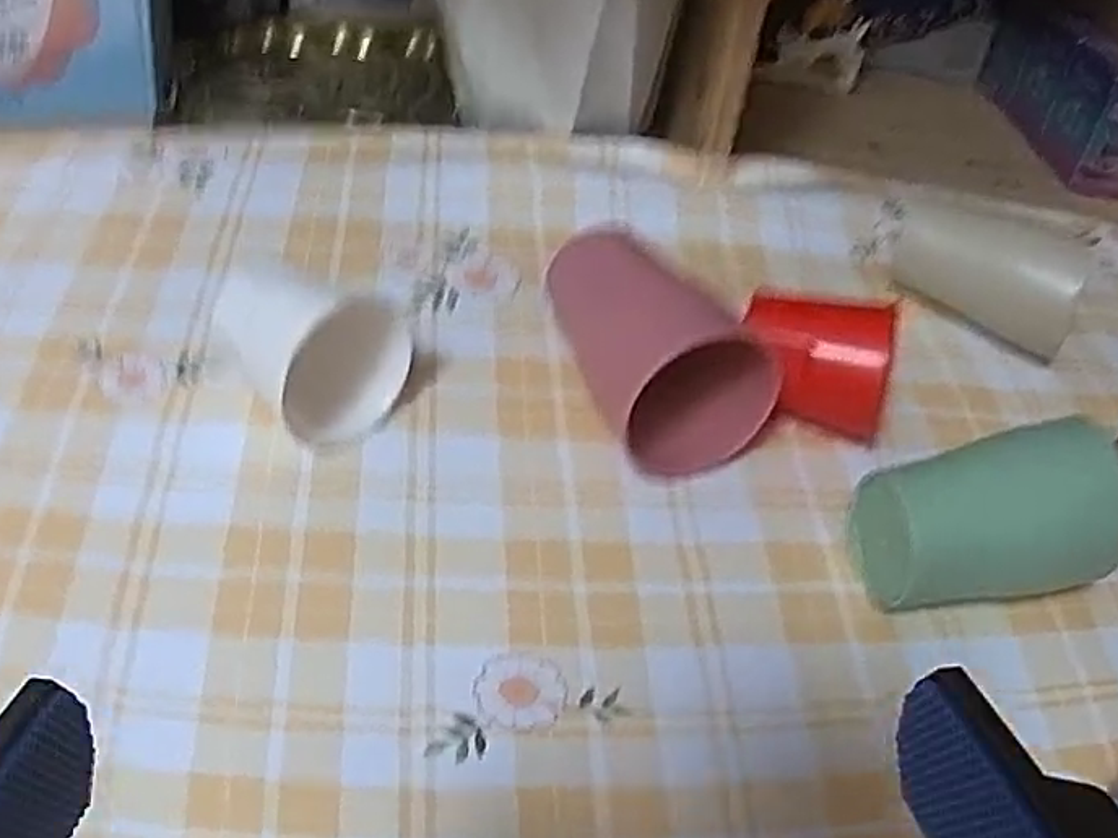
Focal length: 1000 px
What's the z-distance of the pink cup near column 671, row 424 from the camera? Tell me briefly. Somewhere near 42.1 cm.
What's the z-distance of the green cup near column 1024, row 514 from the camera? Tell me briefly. Somewhere near 33.6 cm.
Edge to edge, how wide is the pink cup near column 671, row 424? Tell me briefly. 6.1 cm or so.
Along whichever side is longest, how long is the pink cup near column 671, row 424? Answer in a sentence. I'd put the pink cup near column 671, row 424 at 11.6 cm.
